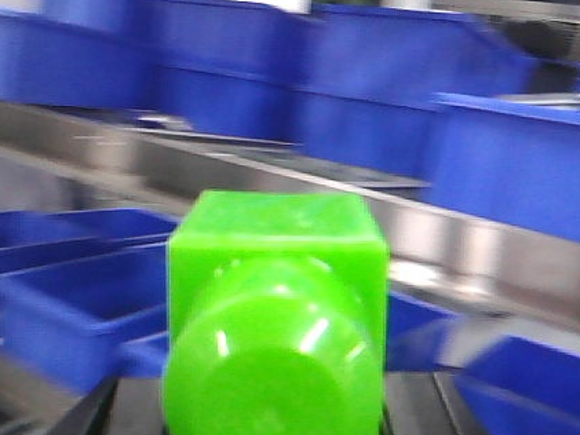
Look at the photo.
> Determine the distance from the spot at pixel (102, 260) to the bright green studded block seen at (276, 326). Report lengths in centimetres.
The vector from the spot at pixel (102, 260) to the bright green studded block seen at (276, 326) has a length of 159.3 centimetres.
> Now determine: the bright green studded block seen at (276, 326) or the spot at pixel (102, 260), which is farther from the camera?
Of the bright green studded block seen at (276, 326) and the spot at pixel (102, 260), the one farther from the camera is the spot at pixel (102, 260).
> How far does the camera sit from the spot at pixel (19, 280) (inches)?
The spot at pixel (19, 280) appears at a camera distance of 59.7 inches.
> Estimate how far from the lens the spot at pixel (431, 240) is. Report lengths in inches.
Seen from the camera, the spot at pixel (431, 240) lies at a depth of 36.1 inches.
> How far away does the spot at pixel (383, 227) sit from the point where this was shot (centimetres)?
The spot at pixel (383, 227) appears at a camera distance of 95.4 centimetres.
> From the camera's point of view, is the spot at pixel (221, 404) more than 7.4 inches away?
No.
